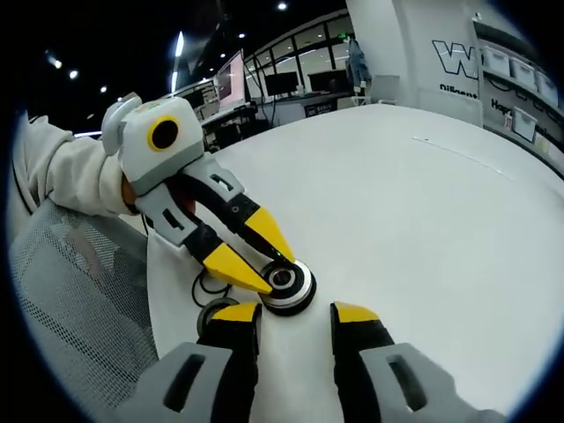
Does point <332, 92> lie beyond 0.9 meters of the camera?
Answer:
yes
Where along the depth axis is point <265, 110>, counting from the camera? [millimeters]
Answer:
2302 millimeters
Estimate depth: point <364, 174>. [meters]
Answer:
0.254 meters
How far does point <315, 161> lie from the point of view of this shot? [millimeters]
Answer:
319 millimeters
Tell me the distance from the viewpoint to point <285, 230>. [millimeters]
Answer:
197 millimeters
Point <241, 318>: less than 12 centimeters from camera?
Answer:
yes
